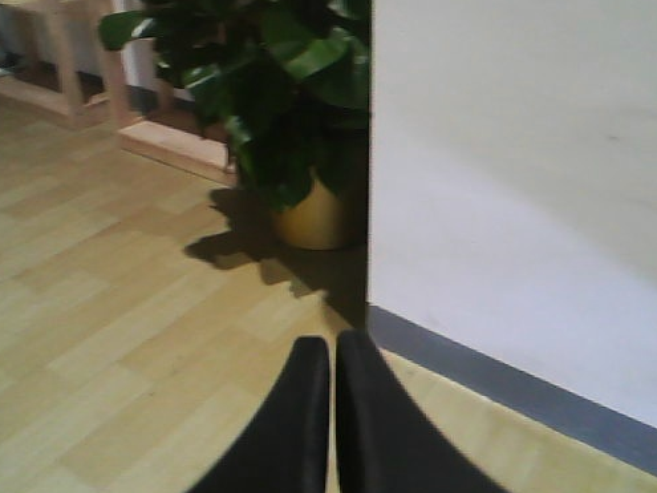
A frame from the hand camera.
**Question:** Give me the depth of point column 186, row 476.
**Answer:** Approximately 1.24 metres.

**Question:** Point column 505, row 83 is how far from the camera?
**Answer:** Approximately 1.05 metres.

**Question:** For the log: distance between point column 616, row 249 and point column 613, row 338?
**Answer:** Approximately 0.18 metres.

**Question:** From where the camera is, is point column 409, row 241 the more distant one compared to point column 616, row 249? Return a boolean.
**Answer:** True

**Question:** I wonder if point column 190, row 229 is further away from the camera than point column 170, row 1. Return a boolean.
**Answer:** True

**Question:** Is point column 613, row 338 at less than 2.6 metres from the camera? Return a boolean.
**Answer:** True

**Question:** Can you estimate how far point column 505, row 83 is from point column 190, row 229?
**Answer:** Approximately 1.17 metres.

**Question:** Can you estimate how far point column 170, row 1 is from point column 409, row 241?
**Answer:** Approximately 0.80 metres.

